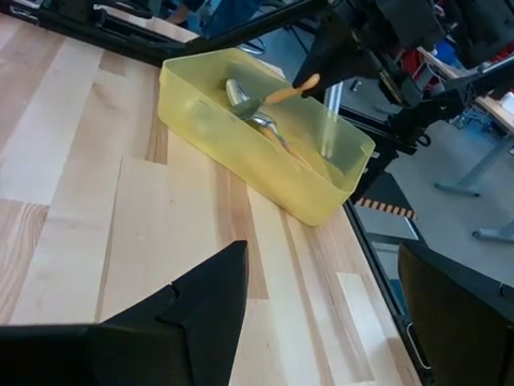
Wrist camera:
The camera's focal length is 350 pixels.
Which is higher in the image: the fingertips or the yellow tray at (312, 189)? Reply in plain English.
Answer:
The yellow tray at (312, 189) is higher in the image.
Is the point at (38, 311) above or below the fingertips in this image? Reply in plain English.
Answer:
The point at (38, 311) appears below the fingertips in the image.
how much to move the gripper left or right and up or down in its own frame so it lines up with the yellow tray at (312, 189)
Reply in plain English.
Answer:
The alignment correction needed for the yellow tray at (312, 189) in the end effector's frame is 0.4 in to the right and 2.6 in down.
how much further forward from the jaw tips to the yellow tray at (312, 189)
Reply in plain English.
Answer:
The approach depth from the fingertips to the yellow tray is about 10.2 in.
